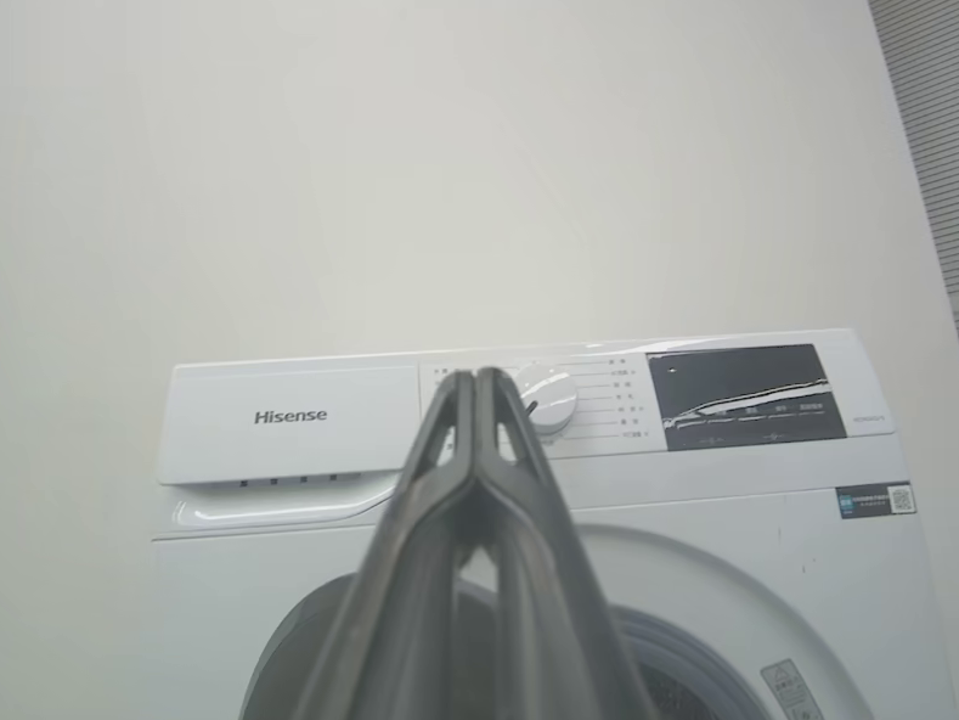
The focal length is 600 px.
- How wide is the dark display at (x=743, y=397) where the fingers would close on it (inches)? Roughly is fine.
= 3
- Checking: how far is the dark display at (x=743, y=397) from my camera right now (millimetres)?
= 500
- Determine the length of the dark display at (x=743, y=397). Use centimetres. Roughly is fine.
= 15
